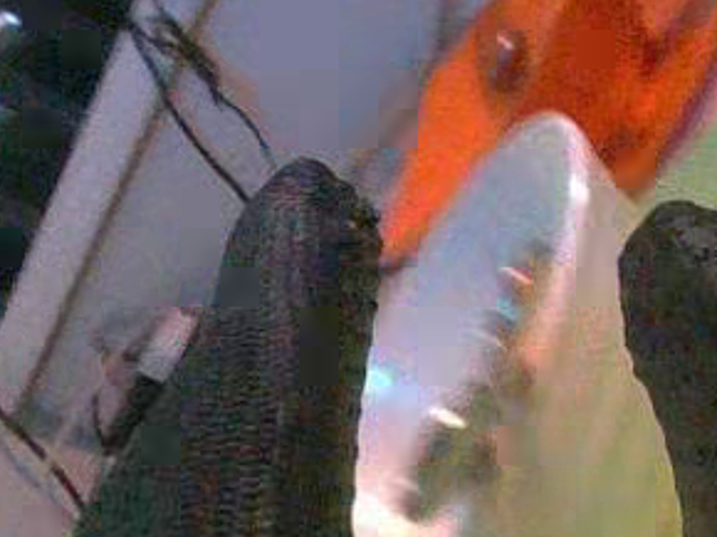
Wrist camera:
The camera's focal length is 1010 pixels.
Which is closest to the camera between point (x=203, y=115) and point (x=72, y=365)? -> point (x=203, y=115)
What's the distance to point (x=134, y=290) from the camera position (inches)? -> 28.8 inches
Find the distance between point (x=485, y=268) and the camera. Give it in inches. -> 11.0 inches
